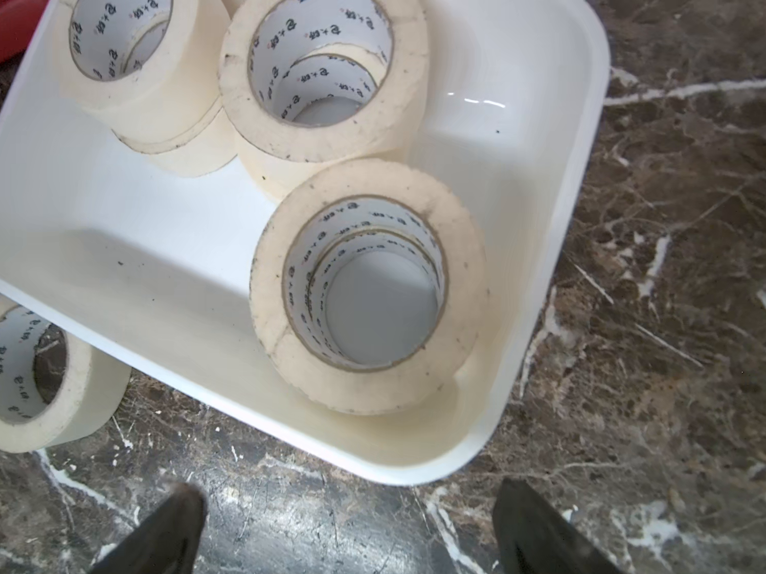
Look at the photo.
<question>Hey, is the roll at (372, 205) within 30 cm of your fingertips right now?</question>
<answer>yes</answer>
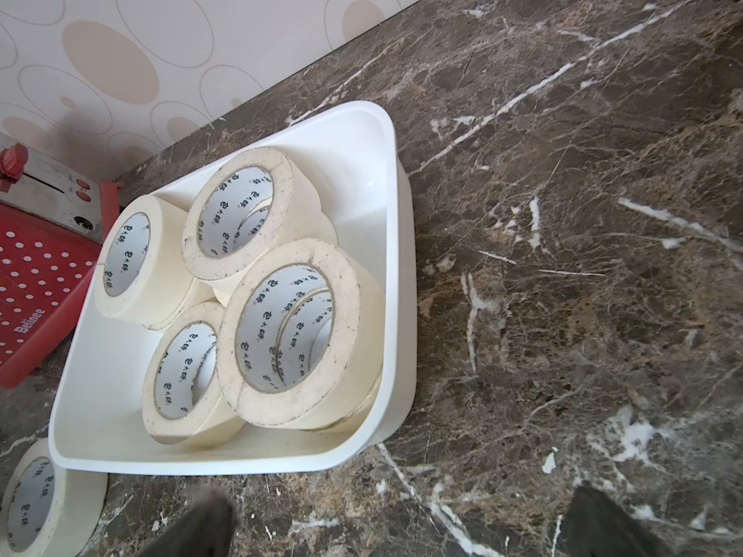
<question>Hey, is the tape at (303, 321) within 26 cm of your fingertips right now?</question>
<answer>yes</answer>
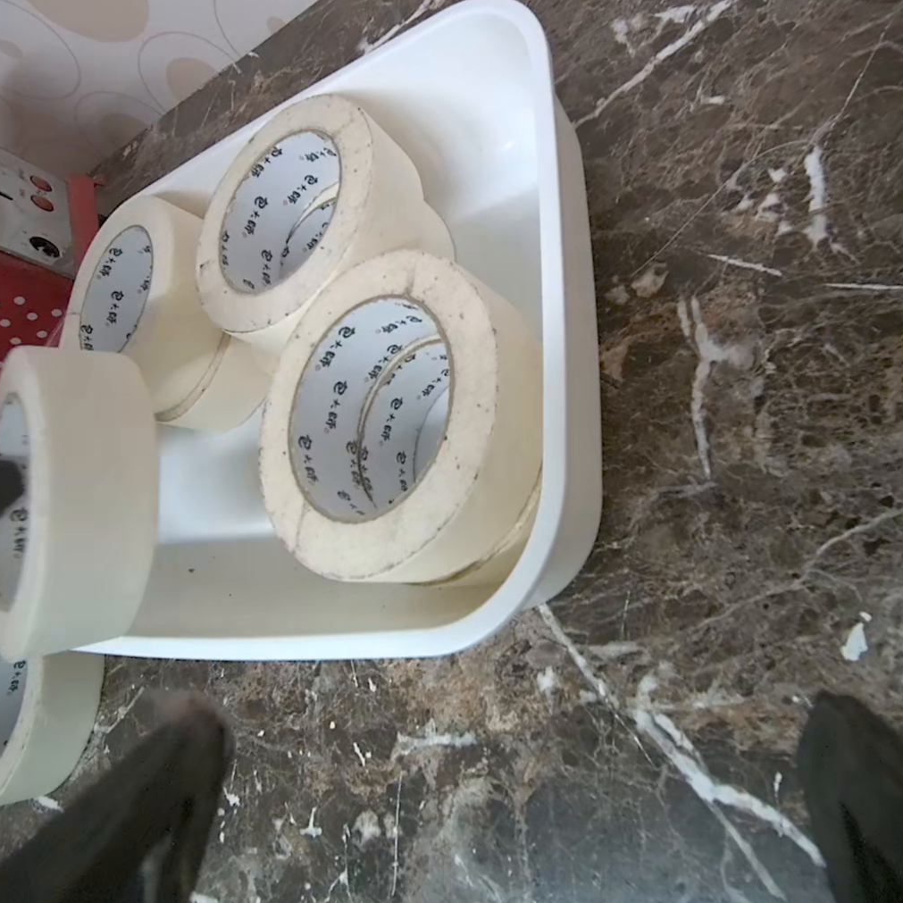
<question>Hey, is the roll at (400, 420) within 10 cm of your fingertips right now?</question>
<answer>no</answer>
